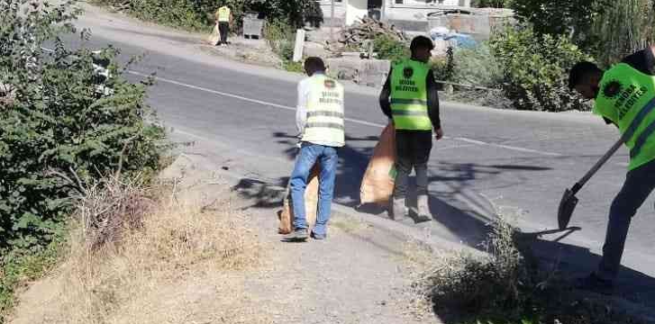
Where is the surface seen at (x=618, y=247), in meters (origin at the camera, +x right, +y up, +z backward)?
(1.70, -0.50, -6.83)

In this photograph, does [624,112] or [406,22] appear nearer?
[624,112]

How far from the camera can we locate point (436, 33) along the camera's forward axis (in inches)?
1424

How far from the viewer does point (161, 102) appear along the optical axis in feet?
64.8

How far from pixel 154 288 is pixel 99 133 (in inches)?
120

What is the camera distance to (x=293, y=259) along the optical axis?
7979mm

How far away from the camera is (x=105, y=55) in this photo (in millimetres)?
11032

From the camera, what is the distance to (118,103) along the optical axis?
34.7ft

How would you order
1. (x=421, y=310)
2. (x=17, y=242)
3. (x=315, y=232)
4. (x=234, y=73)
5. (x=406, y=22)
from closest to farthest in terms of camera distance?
1. (x=421, y=310)
2. (x=315, y=232)
3. (x=17, y=242)
4. (x=234, y=73)
5. (x=406, y=22)

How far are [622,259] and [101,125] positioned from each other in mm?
4874

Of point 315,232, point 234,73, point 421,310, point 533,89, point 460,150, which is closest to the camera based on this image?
point 421,310

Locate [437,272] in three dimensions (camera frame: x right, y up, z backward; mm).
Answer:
(638, -640, -6795)

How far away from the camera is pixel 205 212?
879 cm

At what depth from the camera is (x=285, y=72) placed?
90.8 feet

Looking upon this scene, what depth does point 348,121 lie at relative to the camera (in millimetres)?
17089

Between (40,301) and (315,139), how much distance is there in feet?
8.39

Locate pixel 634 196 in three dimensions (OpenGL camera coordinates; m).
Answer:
(1.80, -0.20, -6.86)

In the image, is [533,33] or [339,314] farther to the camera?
[533,33]

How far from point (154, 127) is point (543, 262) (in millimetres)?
4603

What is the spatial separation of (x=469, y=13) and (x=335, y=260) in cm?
3763

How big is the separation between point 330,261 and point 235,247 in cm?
69

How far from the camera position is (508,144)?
14818mm
